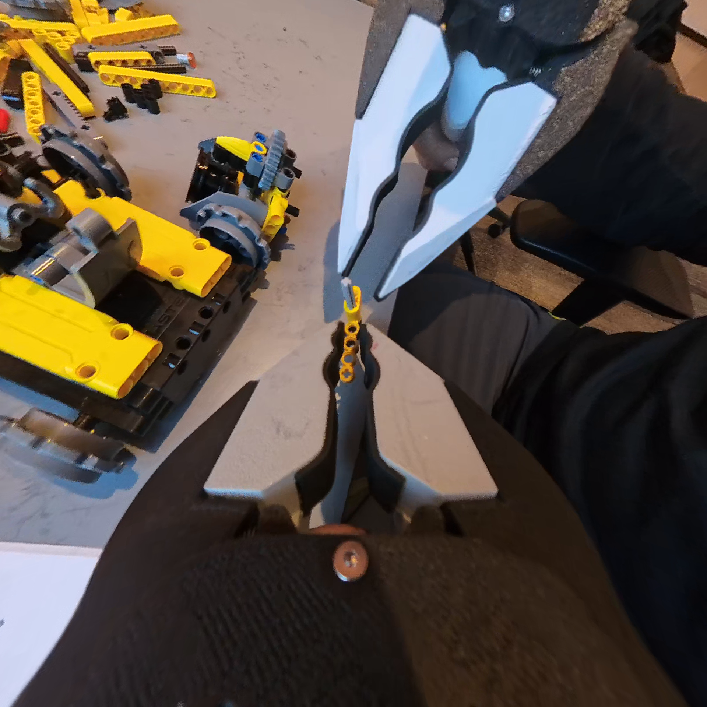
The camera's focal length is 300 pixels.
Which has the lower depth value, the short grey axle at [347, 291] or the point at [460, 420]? the point at [460, 420]
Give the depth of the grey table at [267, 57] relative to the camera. roughly 0.262 m
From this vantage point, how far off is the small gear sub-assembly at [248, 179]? roughly 0.156 m
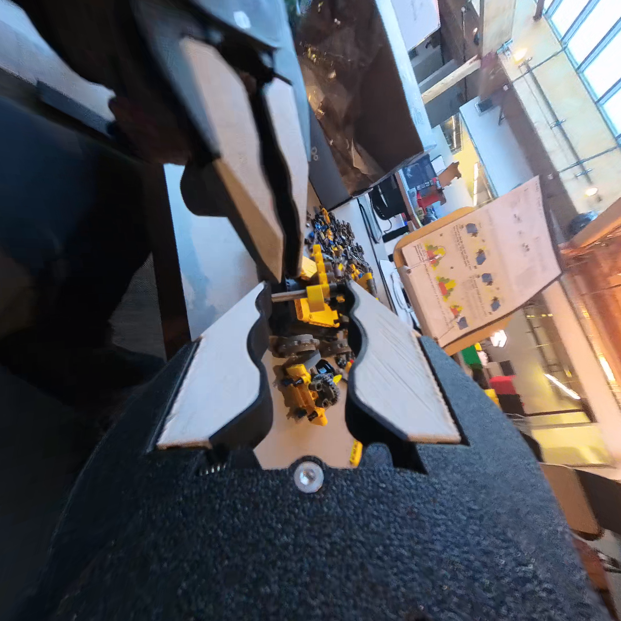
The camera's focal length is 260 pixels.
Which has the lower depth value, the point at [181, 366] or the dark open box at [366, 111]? the point at [181, 366]
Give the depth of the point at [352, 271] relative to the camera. roughly 0.486 m
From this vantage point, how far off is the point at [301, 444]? roughly 0.240 m
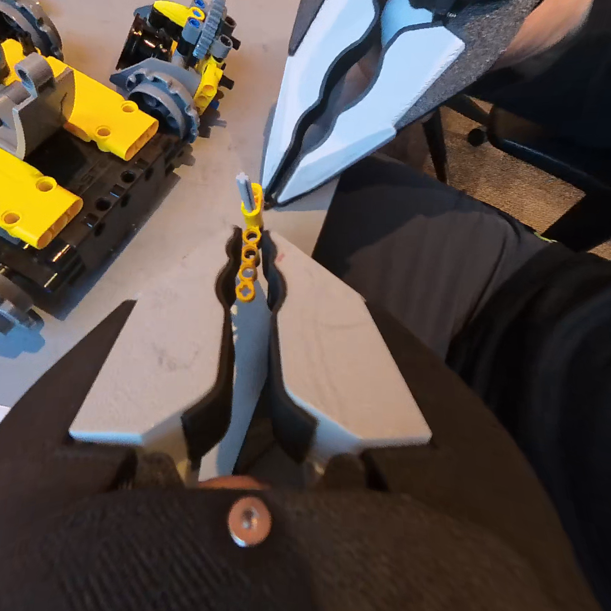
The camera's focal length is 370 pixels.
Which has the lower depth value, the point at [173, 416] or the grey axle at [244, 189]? the point at [173, 416]
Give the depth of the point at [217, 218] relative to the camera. roughly 0.176 m
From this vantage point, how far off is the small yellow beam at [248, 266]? roughly 0.138 m
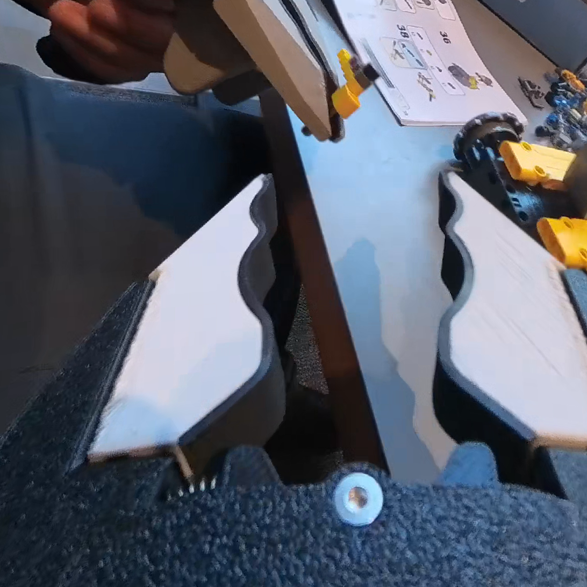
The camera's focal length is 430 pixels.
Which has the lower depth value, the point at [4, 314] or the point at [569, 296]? the point at [569, 296]
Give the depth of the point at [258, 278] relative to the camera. roughly 0.103 m
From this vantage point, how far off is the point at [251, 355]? roughly 0.079 m
